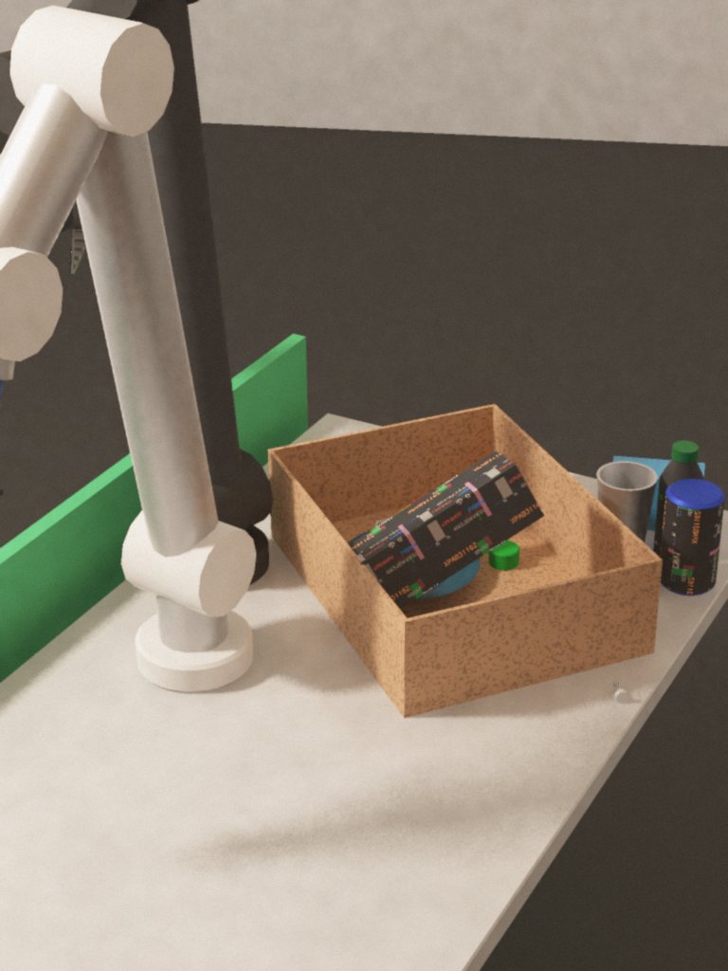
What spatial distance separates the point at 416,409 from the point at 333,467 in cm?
174.4

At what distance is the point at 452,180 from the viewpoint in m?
5.17

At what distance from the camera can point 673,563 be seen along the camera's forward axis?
6.794ft

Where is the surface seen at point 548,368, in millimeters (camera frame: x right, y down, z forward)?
(417, -265, 4097)

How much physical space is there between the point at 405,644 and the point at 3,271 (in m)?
0.58

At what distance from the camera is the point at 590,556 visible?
6.810 feet

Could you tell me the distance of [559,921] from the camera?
8.346ft

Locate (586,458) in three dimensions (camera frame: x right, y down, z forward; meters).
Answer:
(0.457, -0.056, 3.725)

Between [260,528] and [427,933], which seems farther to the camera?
[260,528]

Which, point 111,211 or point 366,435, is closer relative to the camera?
point 111,211

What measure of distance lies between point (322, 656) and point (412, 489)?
342 mm

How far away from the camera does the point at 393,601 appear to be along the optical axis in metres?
1.94

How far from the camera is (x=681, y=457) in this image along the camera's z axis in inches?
82.30

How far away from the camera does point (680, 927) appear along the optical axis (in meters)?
2.53

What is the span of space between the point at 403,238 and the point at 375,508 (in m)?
2.63

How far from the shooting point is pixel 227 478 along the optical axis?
2.06 m

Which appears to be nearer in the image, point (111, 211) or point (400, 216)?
point (111, 211)
